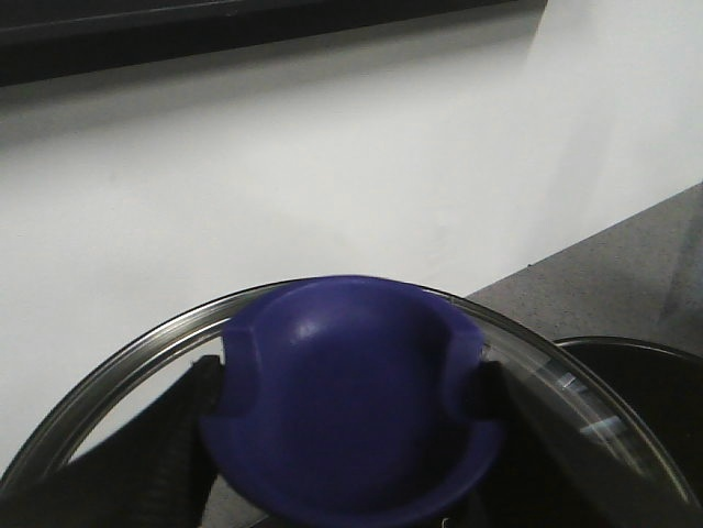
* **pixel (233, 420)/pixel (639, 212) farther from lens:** pixel (639, 212)
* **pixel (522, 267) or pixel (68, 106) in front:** pixel (68, 106)
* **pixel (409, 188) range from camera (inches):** 18.1
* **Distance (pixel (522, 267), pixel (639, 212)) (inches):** 8.3
